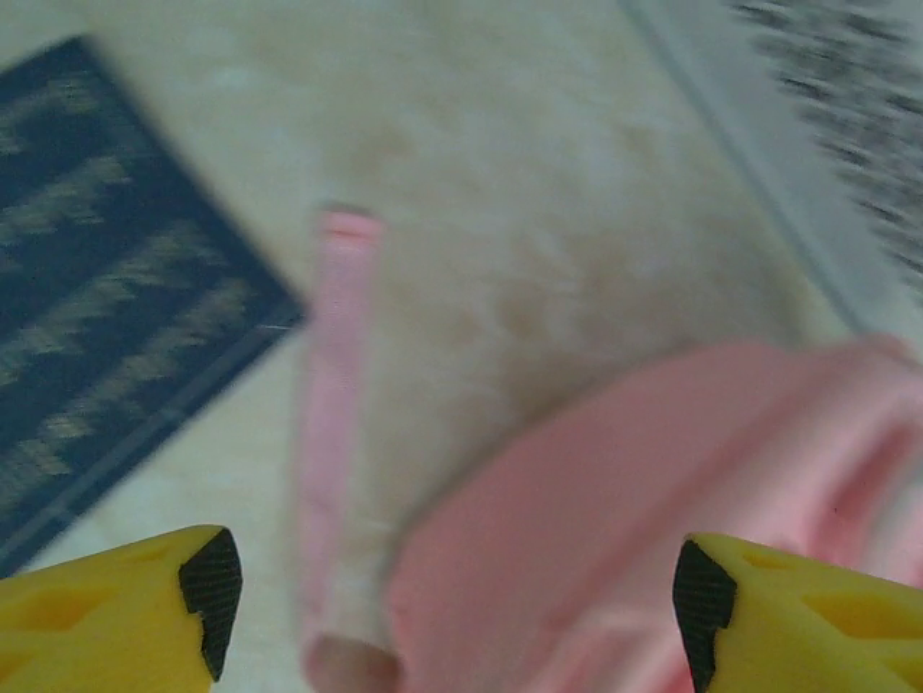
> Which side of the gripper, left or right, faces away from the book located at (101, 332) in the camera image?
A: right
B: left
A
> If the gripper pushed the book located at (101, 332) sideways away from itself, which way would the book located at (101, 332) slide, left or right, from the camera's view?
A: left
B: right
A
